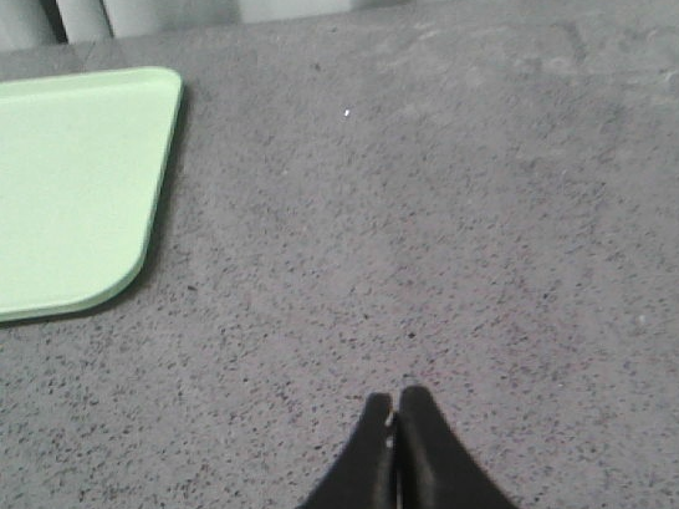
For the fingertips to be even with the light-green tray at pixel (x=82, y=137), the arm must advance 354 mm.
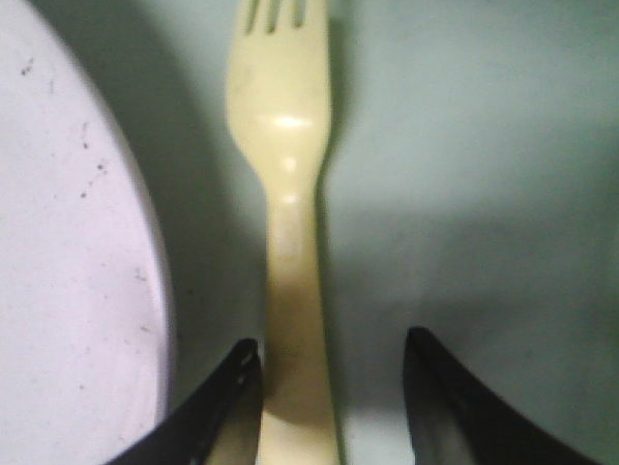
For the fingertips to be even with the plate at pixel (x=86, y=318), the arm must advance 18 mm.
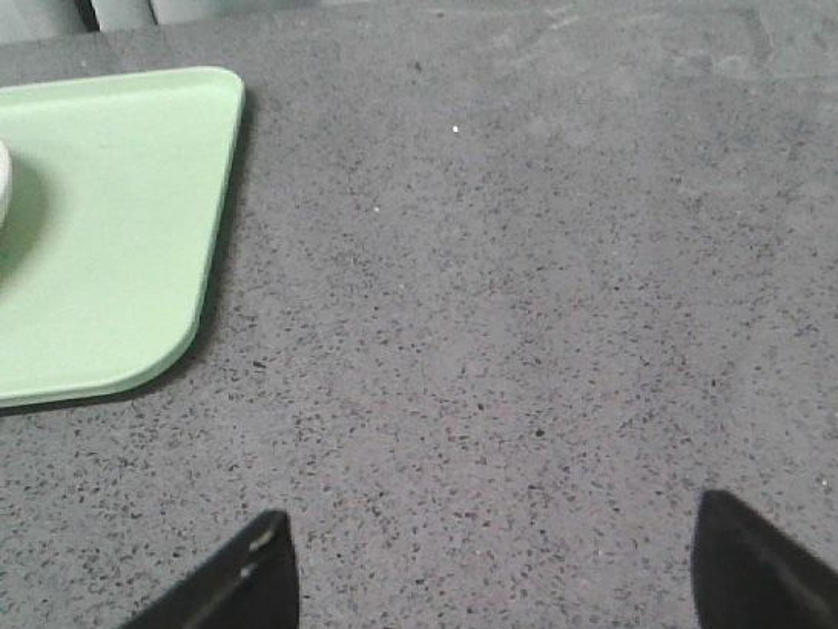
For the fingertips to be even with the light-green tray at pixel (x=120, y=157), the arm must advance 347 mm.
